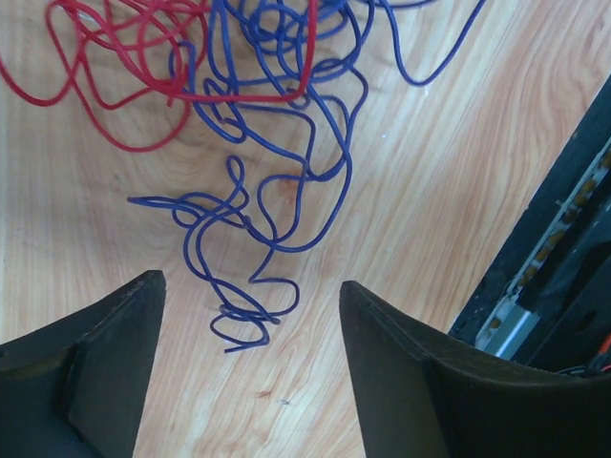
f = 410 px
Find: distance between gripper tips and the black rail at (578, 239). 18.0 cm
